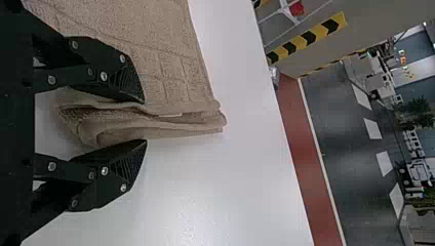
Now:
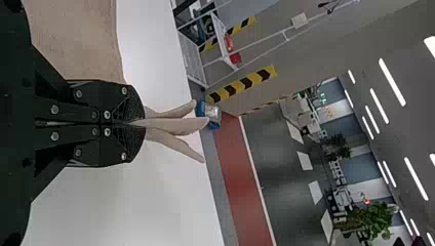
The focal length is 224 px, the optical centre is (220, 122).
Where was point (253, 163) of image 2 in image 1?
[314, 131]
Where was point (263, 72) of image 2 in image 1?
[329, 22]
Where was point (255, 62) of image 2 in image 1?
[321, 11]
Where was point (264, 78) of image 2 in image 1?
[330, 30]
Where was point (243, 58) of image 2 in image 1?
[306, 9]
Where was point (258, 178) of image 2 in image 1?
[318, 145]
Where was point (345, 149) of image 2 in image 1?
[426, 116]
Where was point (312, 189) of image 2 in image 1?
[380, 160]
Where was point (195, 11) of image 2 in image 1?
out of view
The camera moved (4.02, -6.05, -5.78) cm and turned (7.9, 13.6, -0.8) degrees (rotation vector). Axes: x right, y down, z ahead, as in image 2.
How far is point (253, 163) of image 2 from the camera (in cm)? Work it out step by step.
Match in image 1: (314, 131)
Lens distortion: small
Without the rotation = (314, 131) rotated by (-7.9, -13.6, 0.8) degrees = (257, 162)
Parallax in x = 257 - 253 = 4 px, too small to triangulate
Depth by eye ≈ 316.0 cm
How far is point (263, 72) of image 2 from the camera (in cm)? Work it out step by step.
Match in image 1: (329, 22)
Lens distortion: small
Without the rotation = (329, 22) rotated by (-7.9, -13.6, 0.8) degrees = (267, 64)
Parallax in y = 64 - 72 = -8 px, too small to triangulate
Depth by eye ≈ 216.4 cm
